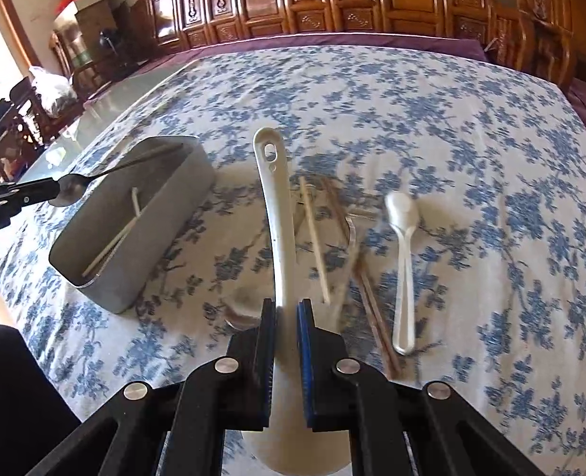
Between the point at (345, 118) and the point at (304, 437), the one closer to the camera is the point at (304, 437).
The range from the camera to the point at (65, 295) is 27.5cm.
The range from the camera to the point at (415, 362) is 17.8cm.
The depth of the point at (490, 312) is 18.4cm.
